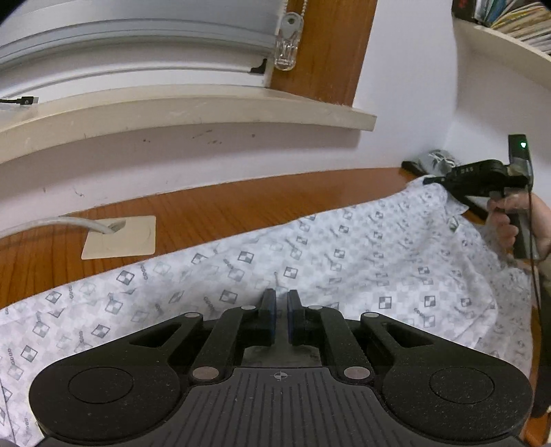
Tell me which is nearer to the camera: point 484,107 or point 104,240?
point 104,240

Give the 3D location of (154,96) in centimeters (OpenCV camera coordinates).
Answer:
(-10.5, -11.6, 17.5)

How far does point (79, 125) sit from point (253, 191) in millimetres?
208

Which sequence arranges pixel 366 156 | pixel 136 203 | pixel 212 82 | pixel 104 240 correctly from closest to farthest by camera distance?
pixel 104 240 < pixel 136 203 < pixel 212 82 < pixel 366 156

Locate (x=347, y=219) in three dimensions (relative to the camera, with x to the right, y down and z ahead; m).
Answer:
(0.064, -0.015, 0.244)

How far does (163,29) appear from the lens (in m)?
0.203

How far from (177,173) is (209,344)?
23.4 centimetres

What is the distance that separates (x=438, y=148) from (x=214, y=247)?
79.2 centimetres

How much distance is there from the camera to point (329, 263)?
0.200m

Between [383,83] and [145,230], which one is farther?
[383,83]

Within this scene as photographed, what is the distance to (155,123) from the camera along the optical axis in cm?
18.1

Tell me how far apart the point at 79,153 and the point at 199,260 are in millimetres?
162

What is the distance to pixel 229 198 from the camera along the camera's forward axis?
0.280 m

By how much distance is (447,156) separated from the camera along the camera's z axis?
602mm

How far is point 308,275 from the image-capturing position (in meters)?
0.186

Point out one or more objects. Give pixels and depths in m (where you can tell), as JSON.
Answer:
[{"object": "pale window sill", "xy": [193, 113]}, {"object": "grey cable", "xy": [86, 222]}, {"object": "wooden desk", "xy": [214, 206], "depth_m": 0.261}, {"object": "white patterned garment", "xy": [310, 261], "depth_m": 0.198}]

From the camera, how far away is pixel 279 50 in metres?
0.295

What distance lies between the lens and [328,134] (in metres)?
0.373
